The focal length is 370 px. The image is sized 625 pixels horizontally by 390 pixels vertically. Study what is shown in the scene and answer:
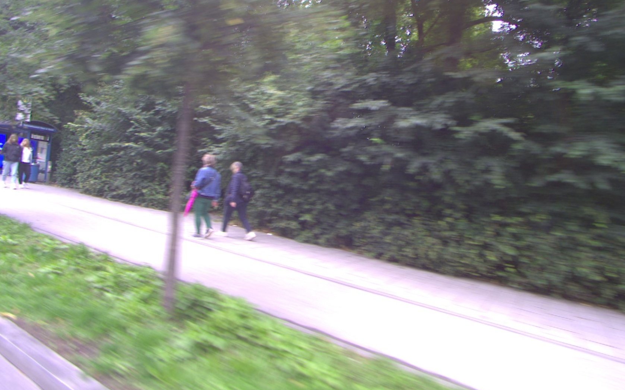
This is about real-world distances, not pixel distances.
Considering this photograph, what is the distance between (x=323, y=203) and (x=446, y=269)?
3279 millimetres

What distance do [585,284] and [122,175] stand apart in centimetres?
1364

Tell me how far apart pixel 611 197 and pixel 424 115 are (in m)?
3.37

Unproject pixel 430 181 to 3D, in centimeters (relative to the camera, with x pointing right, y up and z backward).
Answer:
(254, 27, -776)

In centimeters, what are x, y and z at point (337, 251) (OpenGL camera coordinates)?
(55, -118, -788)

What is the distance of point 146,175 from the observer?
512 inches

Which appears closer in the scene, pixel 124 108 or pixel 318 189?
pixel 318 189

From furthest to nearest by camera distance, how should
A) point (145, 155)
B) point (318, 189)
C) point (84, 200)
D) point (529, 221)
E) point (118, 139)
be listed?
point (118, 139), point (145, 155), point (84, 200), point (318, 189), point (529, 221)

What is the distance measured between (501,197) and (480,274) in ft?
5.05

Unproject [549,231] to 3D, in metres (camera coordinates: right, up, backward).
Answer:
(4.03, -0.60, -6.07)

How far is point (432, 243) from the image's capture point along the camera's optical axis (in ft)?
22.5

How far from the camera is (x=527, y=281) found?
6.15 meters

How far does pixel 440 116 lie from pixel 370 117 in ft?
5.10

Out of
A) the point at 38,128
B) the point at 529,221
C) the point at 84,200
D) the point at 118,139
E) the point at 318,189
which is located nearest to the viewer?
the point at 529,221

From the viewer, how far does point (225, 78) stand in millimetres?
3742

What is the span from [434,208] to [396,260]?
4.42 ft

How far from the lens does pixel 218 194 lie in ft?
25.2

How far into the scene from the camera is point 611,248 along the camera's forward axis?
559cm

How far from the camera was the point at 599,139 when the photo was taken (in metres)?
4.94

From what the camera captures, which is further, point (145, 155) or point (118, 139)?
point (118, 139)

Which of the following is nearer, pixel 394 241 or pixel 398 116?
pixel 398 116

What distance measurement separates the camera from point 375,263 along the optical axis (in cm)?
705

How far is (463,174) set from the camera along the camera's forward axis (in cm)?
634
